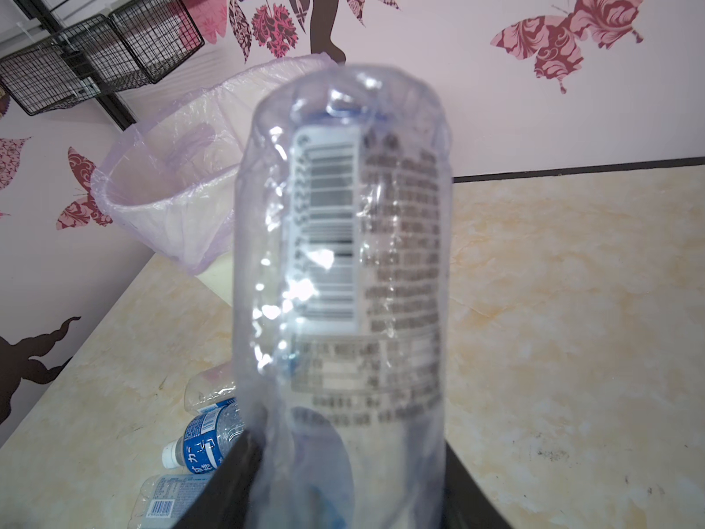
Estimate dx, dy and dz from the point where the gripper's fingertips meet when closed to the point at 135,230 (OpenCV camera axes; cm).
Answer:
(-19.1, -7.5, 16.1)

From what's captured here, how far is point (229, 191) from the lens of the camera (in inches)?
8.65

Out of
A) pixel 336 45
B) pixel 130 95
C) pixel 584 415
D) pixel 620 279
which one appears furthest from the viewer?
pixel 130 95

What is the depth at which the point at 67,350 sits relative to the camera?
2.116ft

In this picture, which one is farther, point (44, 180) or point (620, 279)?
point (44, 180)

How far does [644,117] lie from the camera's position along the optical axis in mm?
471

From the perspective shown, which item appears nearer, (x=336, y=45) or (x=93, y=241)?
(x=336, y=45)

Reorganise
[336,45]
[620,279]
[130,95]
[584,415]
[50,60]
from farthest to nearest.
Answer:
[130,95], [50,60], [336,45], [620,279], [584,415]

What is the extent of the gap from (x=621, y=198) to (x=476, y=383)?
0.348m

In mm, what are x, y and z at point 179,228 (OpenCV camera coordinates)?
(-140, -28, 232)

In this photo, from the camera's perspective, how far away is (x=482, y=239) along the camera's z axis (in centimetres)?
48.3

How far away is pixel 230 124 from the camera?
0.429m

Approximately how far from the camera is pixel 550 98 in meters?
0.485

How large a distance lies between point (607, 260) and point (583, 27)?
305 millimetres

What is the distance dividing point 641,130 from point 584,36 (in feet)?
0.579

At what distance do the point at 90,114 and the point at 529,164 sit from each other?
0.964 metres

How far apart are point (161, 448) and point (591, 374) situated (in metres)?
0.560

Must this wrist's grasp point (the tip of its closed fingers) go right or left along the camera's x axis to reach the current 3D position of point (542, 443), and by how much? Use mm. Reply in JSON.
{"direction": "right", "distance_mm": 196}

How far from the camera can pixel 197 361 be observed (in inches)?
19.73

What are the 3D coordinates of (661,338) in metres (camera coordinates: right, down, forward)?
(0.332, 0.074, 0.341)

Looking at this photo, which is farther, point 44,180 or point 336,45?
point 44,180

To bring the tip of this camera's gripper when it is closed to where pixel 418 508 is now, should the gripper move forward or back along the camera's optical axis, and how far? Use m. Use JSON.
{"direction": "back", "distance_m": 0.033}

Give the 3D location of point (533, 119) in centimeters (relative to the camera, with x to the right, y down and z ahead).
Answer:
(30.7, -23.3, 51.1)

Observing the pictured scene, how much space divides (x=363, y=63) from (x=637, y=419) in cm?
57.5

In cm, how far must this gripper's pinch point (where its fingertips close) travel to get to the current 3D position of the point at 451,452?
3.6

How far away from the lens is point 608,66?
441mm

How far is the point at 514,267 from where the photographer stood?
0.439m
